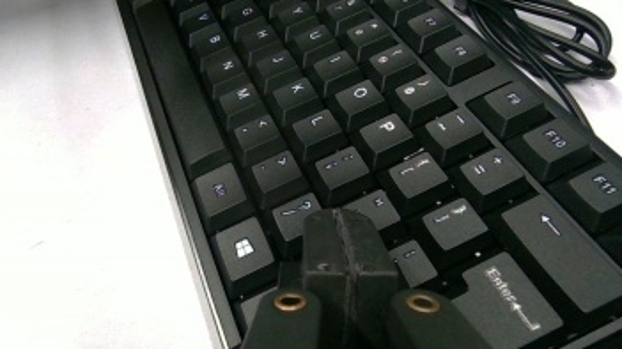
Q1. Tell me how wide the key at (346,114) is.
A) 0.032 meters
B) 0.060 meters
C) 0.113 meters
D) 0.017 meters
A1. D)

